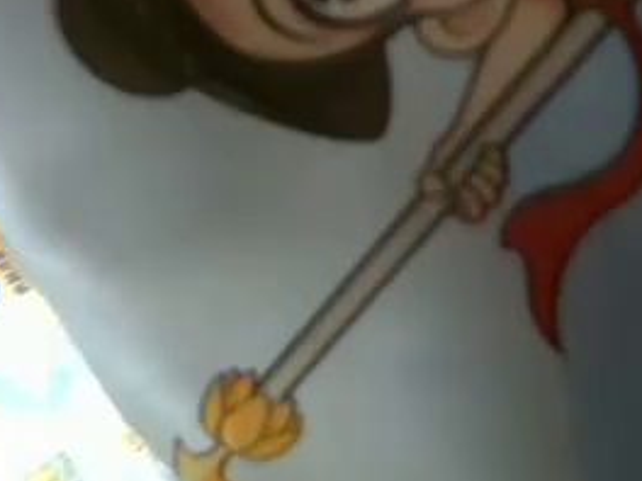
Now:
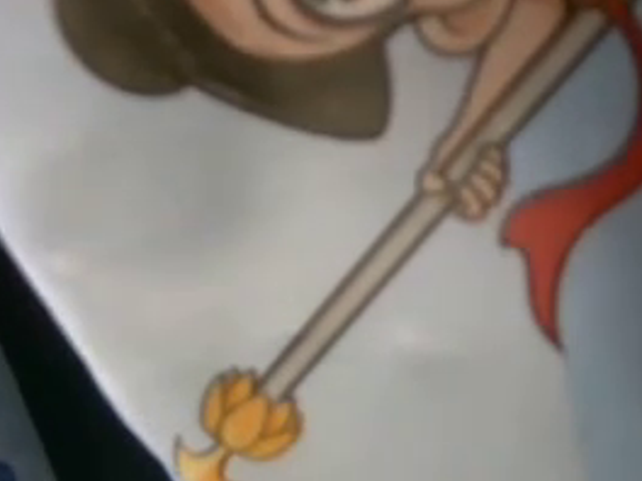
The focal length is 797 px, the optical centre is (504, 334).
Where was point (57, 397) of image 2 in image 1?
hidden
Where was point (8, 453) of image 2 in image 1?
hidden
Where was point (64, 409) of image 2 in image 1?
hidden
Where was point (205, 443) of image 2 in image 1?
on the gripper
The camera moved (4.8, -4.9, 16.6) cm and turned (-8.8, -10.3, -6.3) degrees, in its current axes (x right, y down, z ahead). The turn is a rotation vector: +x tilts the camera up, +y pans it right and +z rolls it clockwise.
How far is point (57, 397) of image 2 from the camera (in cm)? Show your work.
In image 1: hidden, so can't triangulate
Estimated depth ≈ 22.6 cm
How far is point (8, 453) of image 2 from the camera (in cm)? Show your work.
In image 1: hidden, so can't triangulate
Estimated depth ≈ 16.6 cm
